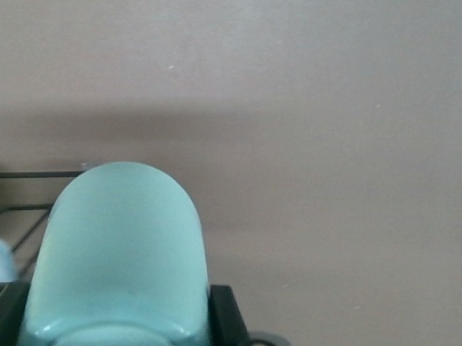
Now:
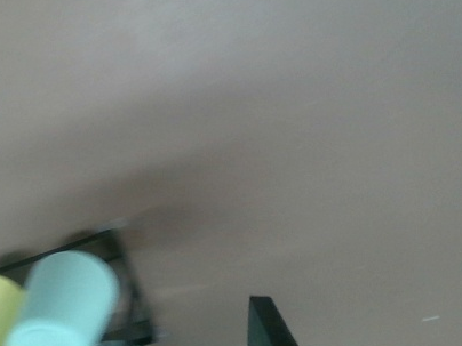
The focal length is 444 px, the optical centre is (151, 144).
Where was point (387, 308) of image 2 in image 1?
out of view
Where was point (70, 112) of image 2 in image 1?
[105, 19]
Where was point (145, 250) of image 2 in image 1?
hidden
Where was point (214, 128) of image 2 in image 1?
[262, 95]
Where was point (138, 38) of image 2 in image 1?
out of view
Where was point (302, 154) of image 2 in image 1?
[348, 159]
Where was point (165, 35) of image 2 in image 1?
out of view
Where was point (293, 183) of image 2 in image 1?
[326, 188]
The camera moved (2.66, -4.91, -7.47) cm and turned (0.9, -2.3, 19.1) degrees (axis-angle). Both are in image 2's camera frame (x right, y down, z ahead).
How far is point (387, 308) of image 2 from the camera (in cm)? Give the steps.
Same point in image 1: out of view, so can't triangulate
Estimated depth ≈ 46.8 cm
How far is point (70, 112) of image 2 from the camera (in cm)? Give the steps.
Same point in image 1: (105, 19)
Lens distortion: small
With the camera's turn undone = (105, 19) rotated by (-0.9, 2.3, -19.1) degrees = (86, 46)
Disparity in y = 46 - 112 = -66 px
Pixels from centre = 46 - 144 = -98 px
Depth = (focal length * move down - pixels from centre * move ahead) / disparity = (444 * (-4.91) - (-98) * (-7.47)) / (-66) = (-2180.04 - 732.06) / (-66) = -2912.1 / (-66) = 44.1 cm
